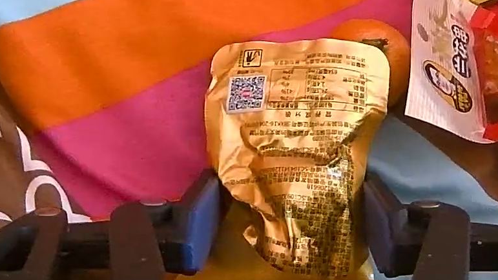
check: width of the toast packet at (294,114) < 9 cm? Yes
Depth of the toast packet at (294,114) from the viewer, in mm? 147 mm
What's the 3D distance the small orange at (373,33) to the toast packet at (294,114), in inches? 1.9 in
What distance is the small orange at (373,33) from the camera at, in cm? 17.4 cm
